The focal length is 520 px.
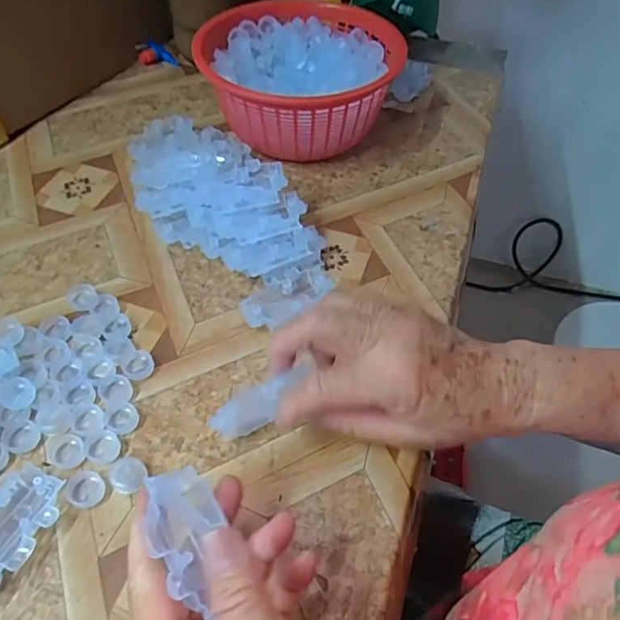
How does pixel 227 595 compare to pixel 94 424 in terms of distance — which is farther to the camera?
pixel 94 424

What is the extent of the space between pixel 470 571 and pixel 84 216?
0.426 metres

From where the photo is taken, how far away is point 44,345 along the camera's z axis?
14.21 inches

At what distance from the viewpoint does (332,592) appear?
0.264 meters

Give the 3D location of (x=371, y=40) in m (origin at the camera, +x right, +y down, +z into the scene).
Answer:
(0.064, -0.275, 0.558)

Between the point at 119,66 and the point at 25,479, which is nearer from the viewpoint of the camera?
the point at 25,479

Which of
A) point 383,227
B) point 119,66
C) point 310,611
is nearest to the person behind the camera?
point 310,611

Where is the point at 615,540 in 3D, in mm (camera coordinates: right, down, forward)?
(146, 110, 238)

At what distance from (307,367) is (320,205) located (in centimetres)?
22.4

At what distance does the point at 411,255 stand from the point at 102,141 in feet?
1.086

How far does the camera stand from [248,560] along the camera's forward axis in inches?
7.47

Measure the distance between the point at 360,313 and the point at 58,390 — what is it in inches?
8.11

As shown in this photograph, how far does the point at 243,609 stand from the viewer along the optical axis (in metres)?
0.177

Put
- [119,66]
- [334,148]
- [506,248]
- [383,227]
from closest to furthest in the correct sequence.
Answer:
[383,227]
[334,148]
[119,66]
[506,248]

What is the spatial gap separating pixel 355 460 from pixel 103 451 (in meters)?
0.154

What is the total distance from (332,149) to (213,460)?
32.1 cm

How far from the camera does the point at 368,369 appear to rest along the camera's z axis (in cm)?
26.4

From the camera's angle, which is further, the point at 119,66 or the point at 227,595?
the point at 119,66

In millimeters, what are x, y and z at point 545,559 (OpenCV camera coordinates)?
(128, 135, 270)

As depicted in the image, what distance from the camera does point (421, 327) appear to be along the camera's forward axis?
0.281m

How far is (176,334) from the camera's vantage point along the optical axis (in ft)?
1.229

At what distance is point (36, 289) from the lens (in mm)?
400

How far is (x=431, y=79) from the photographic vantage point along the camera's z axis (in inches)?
25.18
